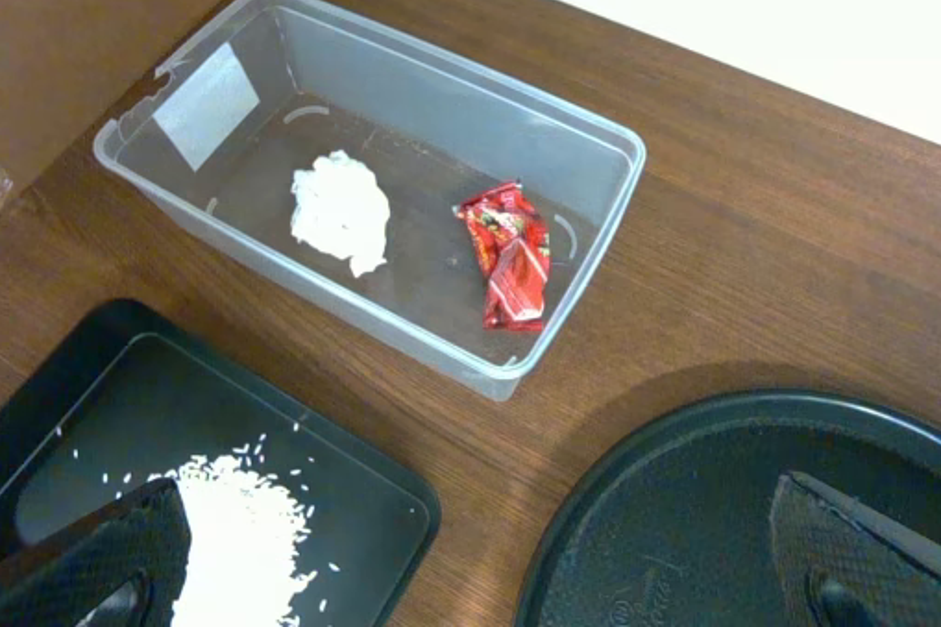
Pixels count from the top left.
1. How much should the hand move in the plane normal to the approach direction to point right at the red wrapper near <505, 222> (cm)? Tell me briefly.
Shift 1.4 cm to the right and 7.0 cm down.
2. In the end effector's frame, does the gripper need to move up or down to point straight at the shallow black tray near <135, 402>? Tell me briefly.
Move the gripper down.
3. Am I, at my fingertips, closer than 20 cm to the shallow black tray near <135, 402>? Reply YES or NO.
NO.
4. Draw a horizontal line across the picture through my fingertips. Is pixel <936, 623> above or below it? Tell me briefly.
In the picture, pixel <936, 623> is below the fingertips.
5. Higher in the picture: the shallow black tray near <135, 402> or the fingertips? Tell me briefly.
In the picture, the shallow black tray near <135, 402> appears higher than the fingertips.
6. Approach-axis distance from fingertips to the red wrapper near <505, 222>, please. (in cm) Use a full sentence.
The approach-axis offset between the TCP and the red wrapper near <505, 222> is 33.6 cm.
